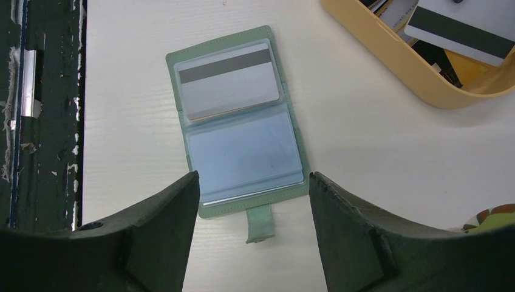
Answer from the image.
the card holder located at <245, 153> measured length: 16.1 centimeters
the card holder located at <245, 153> width estimate: 10.2 centimeters
real distance the card holder located at <245, 153> to the topmost striped card located at <467, 27>: 20.5 centimeters
